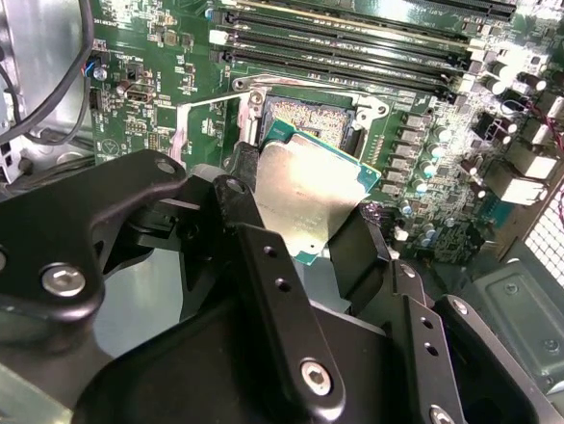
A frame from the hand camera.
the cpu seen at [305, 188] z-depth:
14 centimeters
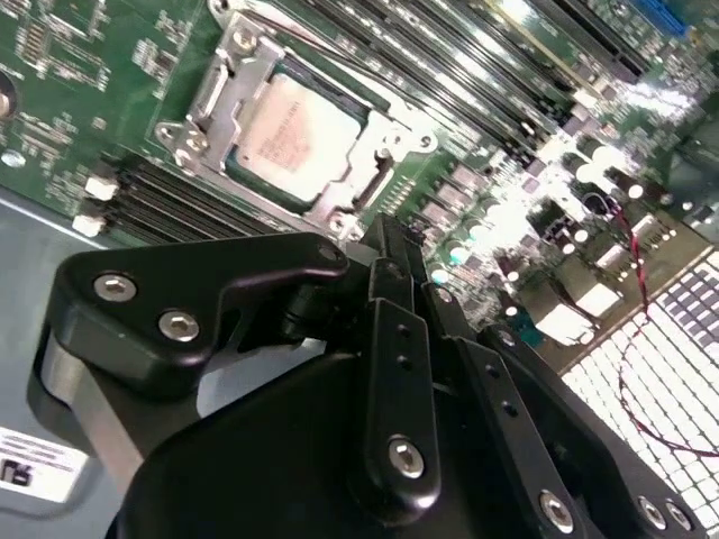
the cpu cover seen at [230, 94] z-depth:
17 centimeters
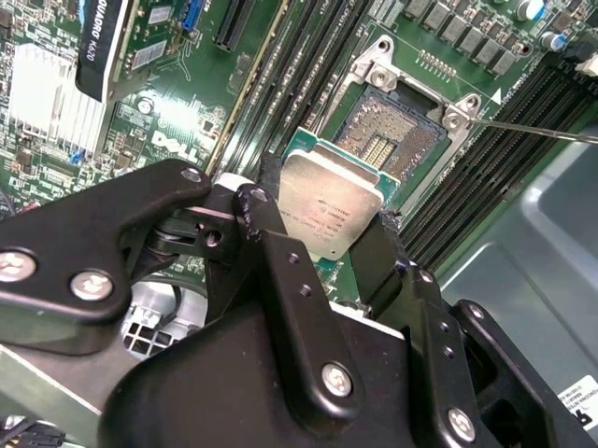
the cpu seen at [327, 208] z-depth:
15 centimeters
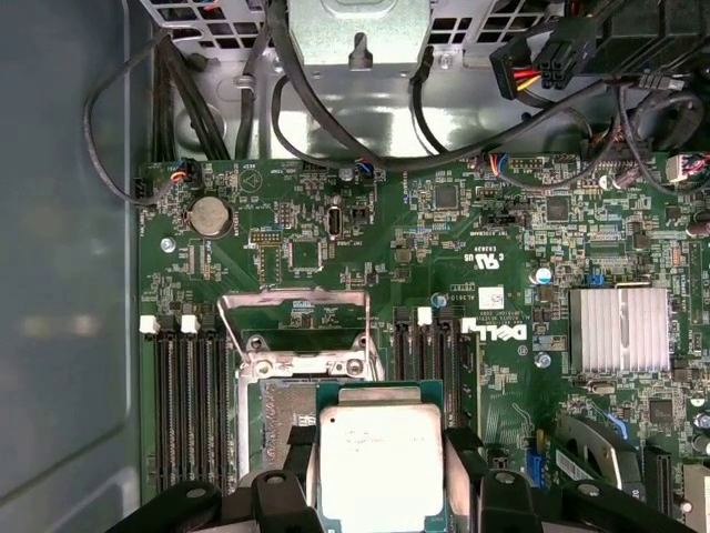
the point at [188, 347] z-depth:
23 centimeters
